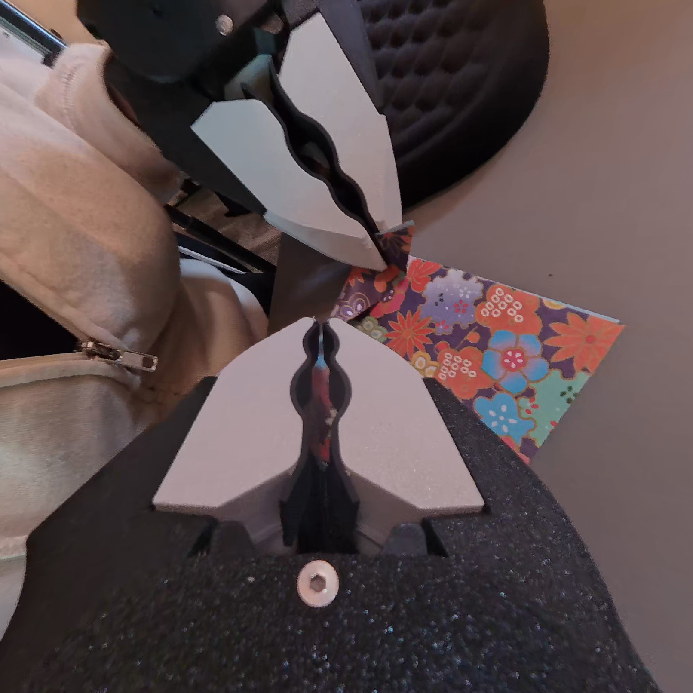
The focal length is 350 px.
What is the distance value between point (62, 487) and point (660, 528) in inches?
7.55

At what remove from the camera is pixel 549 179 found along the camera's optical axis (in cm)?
12.7

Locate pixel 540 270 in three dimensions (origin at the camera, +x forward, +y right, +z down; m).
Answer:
(0.121, 0.064, -0.026)

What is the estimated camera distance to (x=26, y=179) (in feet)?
0.468

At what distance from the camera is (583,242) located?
11.5 centimetres

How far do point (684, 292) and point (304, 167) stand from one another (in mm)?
125

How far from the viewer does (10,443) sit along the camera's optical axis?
11.8 cm

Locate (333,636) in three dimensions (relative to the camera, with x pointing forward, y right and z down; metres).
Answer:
(0.045, -0.002, 0.038)

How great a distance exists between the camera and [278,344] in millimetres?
108

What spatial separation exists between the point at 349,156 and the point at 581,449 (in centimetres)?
12.6

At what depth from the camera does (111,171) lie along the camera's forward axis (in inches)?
7.19

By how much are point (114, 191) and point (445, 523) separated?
8.46 inches

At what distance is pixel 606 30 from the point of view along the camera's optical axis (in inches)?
5.10

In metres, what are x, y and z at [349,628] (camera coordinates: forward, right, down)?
(0.046, 0.000, 0.037)

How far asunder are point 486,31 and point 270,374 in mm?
155

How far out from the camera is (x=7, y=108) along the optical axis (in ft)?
0.523

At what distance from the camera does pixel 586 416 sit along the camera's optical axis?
0.103 metres

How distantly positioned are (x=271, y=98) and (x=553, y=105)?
11.2cm
